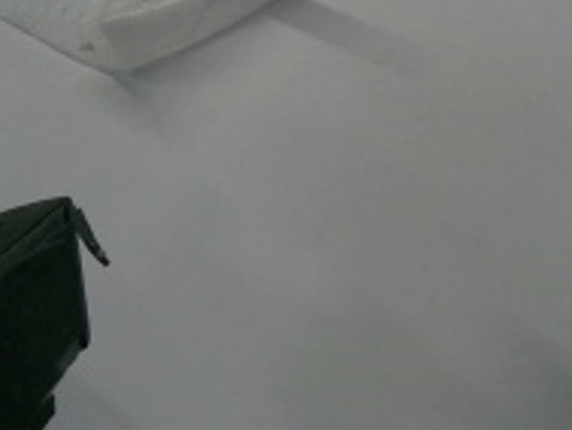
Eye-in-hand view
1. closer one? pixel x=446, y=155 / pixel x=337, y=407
Pixel x=337, y=407 is in front.
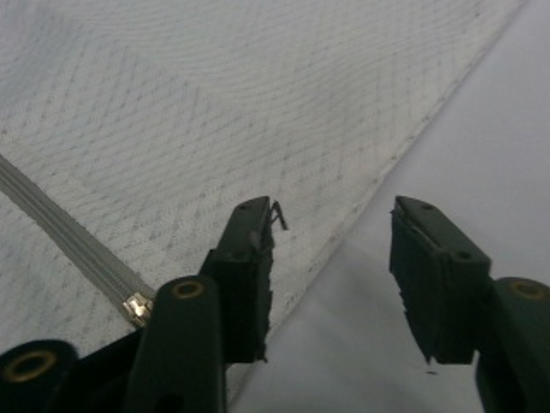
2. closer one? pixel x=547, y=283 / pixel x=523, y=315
Pixel x=523, y=315 is in front.
